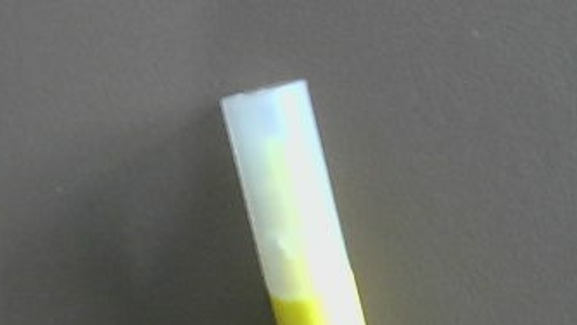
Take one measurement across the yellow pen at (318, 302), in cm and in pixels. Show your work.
Actual span ≈ 1.5 cm
Opposite edges: (273, 314), (359, 293)
Span in pixels = √((359 - 273)² + (314 - 293)²) = 89 px
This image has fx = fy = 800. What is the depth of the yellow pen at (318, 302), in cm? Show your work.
Depth = focal length · actual span / span in pixels = 800 · 1.5 / 89 = 13.5 cm
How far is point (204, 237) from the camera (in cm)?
14.8
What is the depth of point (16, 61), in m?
0.15
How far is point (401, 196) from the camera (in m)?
0.15
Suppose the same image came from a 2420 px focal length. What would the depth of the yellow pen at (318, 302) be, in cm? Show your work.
Depth = focal length · actual span / span in pixels = 2420 · 1.5 / 89 = 40.8 cm
